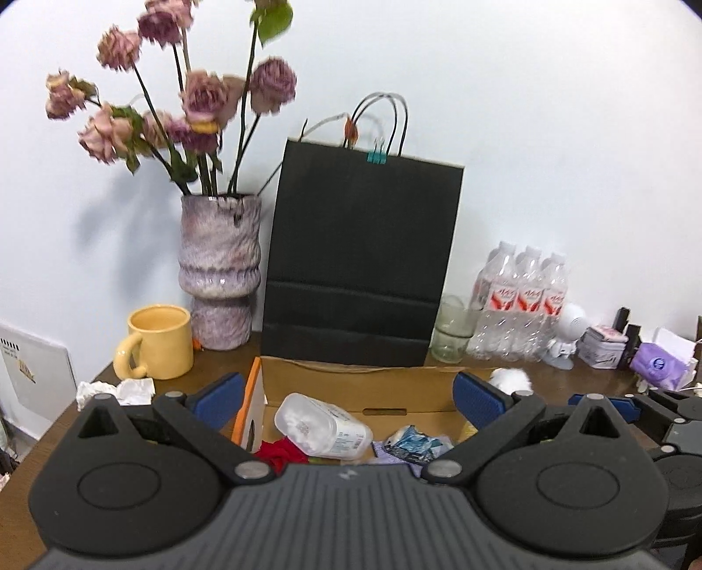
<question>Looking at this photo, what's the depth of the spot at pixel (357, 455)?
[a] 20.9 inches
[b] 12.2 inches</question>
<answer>[b] 12.2 inches</answer>
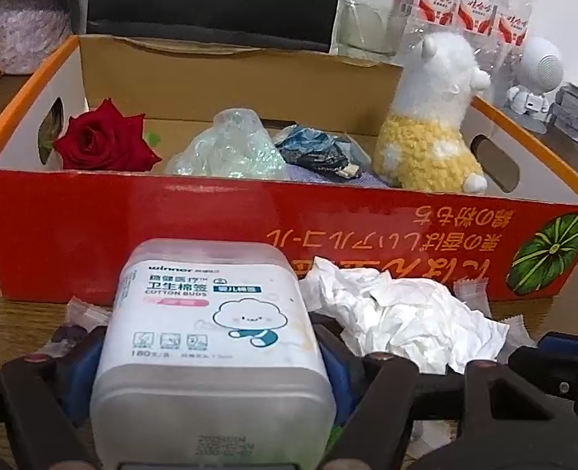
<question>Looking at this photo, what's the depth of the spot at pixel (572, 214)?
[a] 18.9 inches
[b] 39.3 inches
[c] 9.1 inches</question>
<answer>[c] 9.1 inches</answer>
